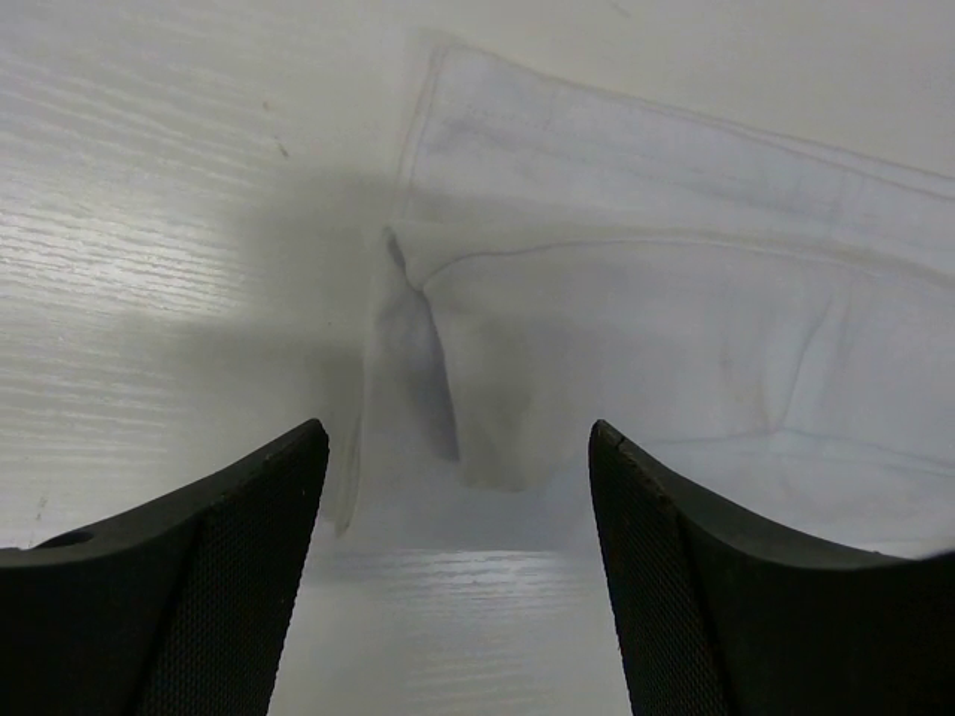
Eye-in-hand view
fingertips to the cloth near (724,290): 131mm
